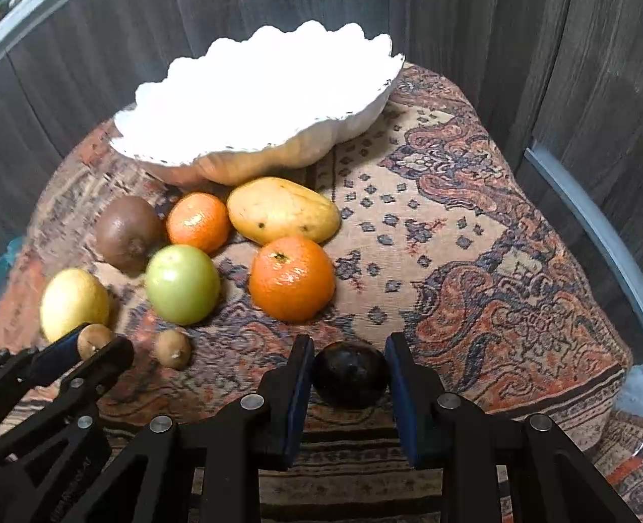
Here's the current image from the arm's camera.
Prompt: Which of these two is further from the camera: the surface at (356, 62), the surface at (236, 513)?
Response: the surface at (356, 62)

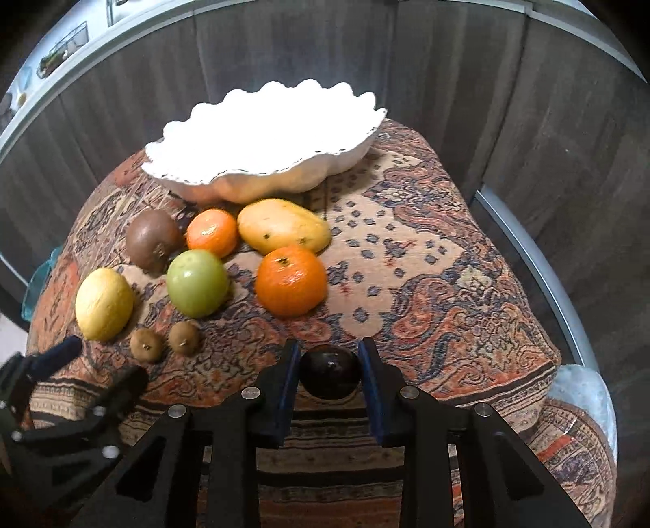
Prompt: Which of these two is further from the camera: the surface at (297, 325), the surface at (380, 207)?
Response: the surface at (380, 207)

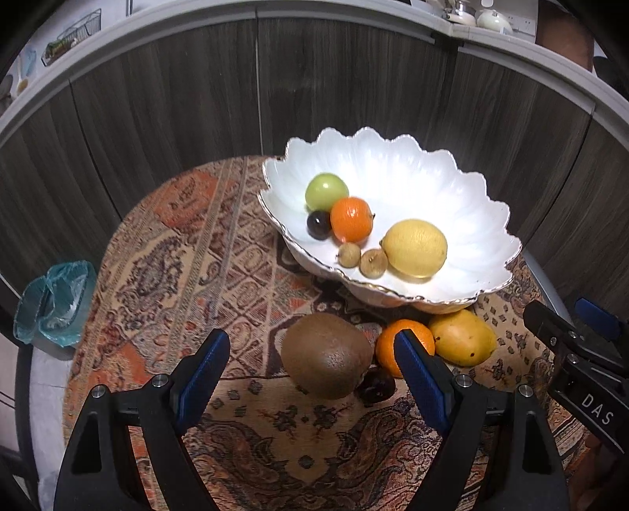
Prompt: Which of these two is further from the camera: the surface at (125, 266), the surface at (409, 458)?
Response: the surface at (125, 266)

